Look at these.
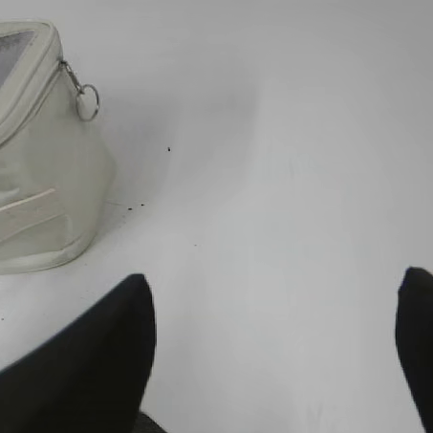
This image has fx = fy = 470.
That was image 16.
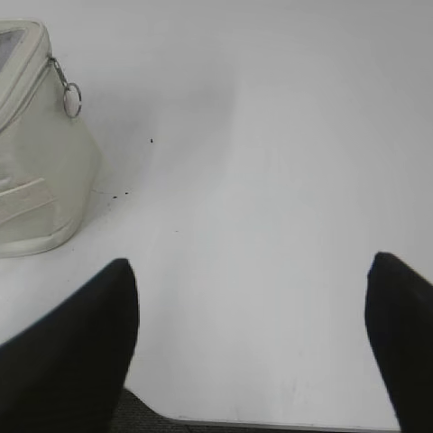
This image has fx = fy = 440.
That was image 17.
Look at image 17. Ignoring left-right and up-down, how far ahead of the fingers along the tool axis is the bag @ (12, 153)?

about 19.8 cm

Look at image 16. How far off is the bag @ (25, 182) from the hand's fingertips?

about 26.3 cm

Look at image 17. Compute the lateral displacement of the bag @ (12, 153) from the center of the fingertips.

16.2 cm left

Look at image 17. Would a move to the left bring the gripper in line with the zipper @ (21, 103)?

yes

